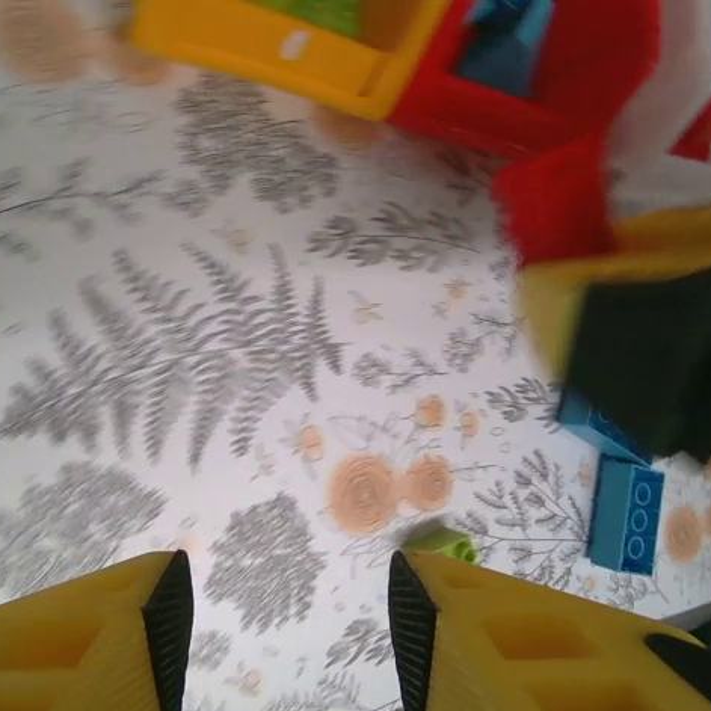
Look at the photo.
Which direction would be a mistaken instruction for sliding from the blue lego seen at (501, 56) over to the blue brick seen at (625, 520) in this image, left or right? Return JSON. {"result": "left"}
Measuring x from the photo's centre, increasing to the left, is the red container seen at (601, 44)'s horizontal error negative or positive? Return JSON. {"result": "negative"}
